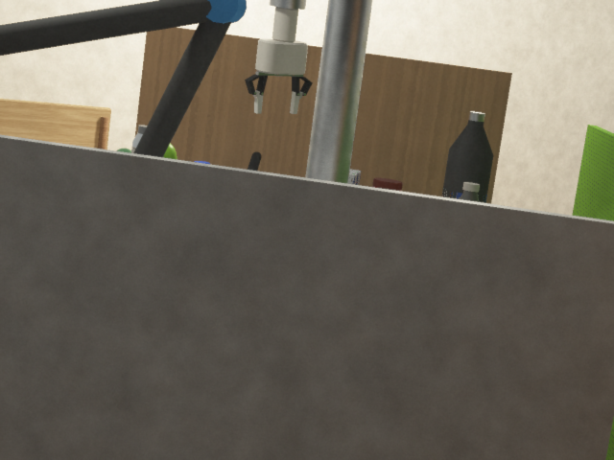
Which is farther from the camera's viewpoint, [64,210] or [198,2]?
[198,2]

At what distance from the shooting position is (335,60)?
1.822 meters

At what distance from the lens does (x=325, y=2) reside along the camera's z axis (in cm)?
514.4

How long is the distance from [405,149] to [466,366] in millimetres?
1551

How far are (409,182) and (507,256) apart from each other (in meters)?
1.554

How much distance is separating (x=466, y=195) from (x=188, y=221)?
1.082 metres

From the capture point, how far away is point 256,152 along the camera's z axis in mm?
2666

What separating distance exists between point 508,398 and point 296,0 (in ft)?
3.642

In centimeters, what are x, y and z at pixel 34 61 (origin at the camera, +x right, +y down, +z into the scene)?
(-103.3, -63.7, 458.8)

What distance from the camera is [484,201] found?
237.8 cm

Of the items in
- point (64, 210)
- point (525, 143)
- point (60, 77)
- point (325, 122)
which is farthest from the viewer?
point (525, 143)

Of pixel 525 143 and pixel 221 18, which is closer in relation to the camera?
pixel 221 18

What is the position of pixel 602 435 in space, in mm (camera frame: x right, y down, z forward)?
(310, 216, 1273)

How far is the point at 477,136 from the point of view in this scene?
235.2 cm

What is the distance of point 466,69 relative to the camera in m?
2.747

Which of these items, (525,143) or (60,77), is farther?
(525,143)

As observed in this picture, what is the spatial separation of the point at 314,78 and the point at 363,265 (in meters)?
1.561

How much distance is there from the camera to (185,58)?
75.59 inches

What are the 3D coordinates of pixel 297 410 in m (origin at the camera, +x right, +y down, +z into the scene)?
(-0.010, 0.192, 1.291)

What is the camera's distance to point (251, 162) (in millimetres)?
2600

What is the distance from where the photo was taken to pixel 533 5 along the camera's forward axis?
5.686m

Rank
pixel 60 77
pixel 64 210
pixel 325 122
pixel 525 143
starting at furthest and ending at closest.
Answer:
1. pixel 525 143
2. pixel 60 77
3. pixel 325 122
4. pixel 64 210

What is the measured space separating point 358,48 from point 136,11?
0.345 meters
